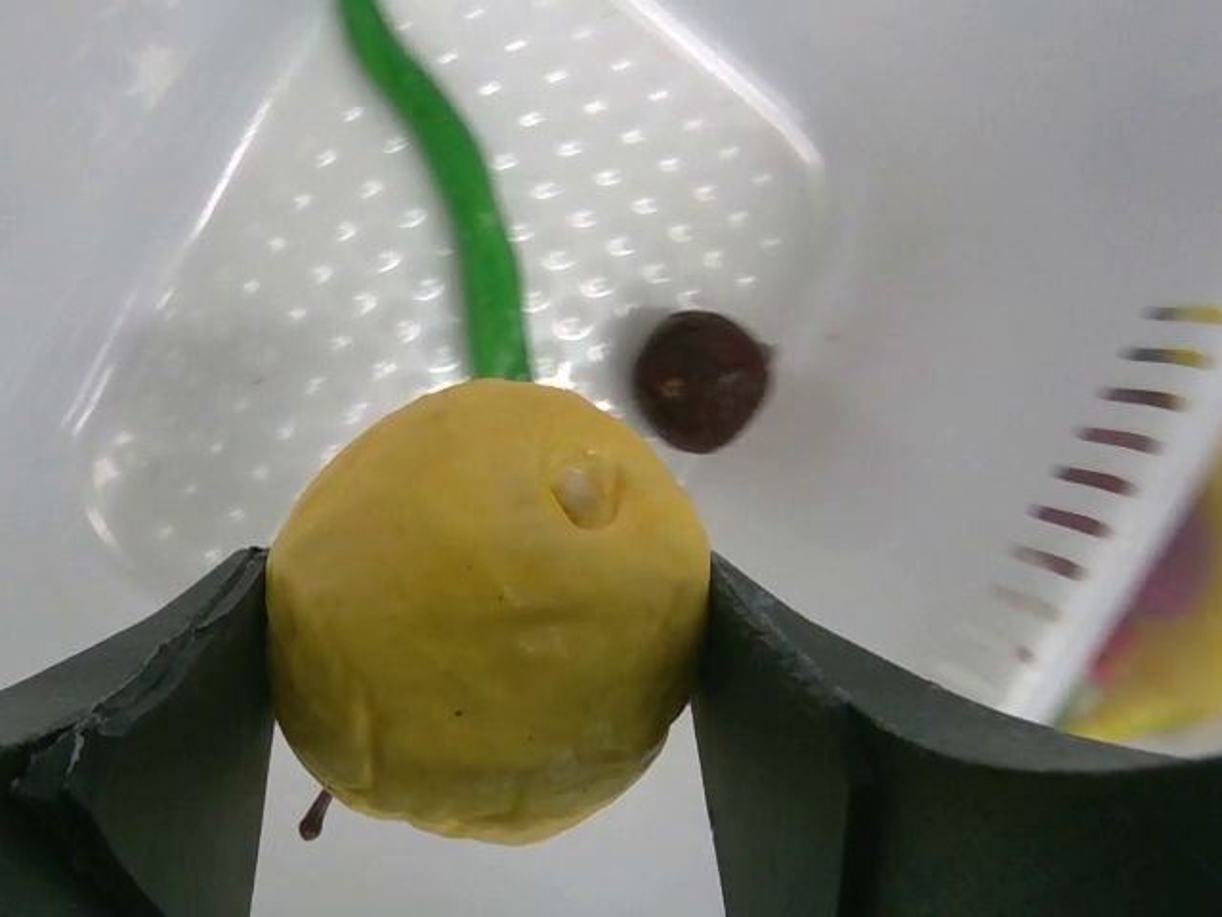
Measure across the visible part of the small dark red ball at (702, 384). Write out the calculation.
True size ≈ 4.7 cm
Opposite edges: (645, 343), (751, 419)
Size in the image = √((751 − 645)² + (419 − 343)²) = 130 px
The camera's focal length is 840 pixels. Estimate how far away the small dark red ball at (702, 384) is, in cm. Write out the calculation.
Depth = focal length × true size / size in the image = 840 × 4.7 / 130 = 30.4 cm
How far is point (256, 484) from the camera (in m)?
0.303
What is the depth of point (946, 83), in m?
0.276
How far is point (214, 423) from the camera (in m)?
0.297
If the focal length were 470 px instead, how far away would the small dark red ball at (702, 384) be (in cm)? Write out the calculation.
Depth = focal length × true size / size in the image = 470 × 4.7 / 130 = 17.0 cm
